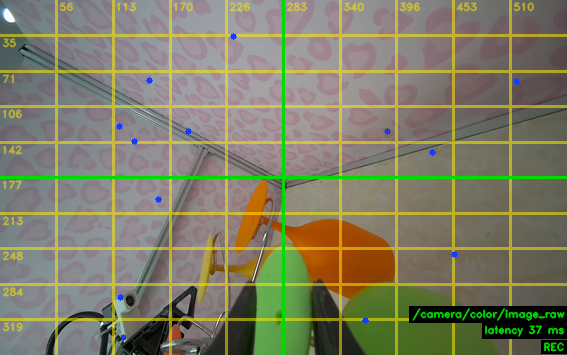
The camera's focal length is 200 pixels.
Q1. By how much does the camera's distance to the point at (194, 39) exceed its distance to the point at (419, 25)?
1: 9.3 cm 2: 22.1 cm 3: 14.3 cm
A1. 3

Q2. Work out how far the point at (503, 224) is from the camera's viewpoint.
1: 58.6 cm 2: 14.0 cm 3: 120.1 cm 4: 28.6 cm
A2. 4

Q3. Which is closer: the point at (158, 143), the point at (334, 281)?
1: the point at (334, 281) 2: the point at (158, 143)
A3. 1

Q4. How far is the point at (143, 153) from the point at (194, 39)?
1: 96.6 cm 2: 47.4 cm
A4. 2

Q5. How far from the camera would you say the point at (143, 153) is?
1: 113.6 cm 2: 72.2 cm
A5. 2

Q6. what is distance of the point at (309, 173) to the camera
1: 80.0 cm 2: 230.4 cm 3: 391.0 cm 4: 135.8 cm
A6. 1

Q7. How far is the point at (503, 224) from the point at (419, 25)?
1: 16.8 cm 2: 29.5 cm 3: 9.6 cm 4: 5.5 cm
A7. 2

